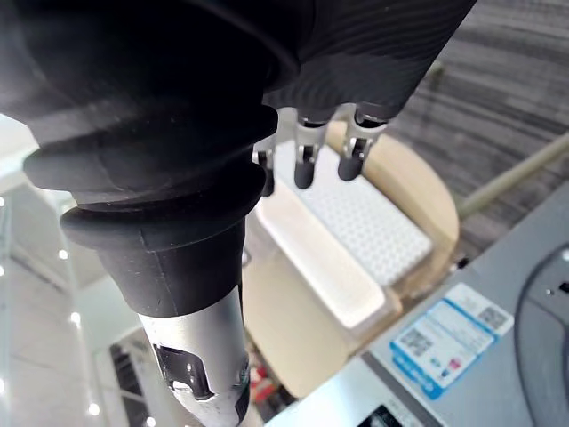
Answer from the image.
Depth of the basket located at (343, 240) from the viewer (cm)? The camera is 43.1 cm from the basket located at (343, 240).
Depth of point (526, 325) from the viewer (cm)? The camera is 27.6 cm from point (526, 325).
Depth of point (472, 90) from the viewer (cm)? The camera is 66.7 cm from point (472, 90).
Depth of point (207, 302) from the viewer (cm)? The camera is 6.5 cm from point (207, 302).
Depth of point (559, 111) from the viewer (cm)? The camera is 54.5 cm from point (559, 111).
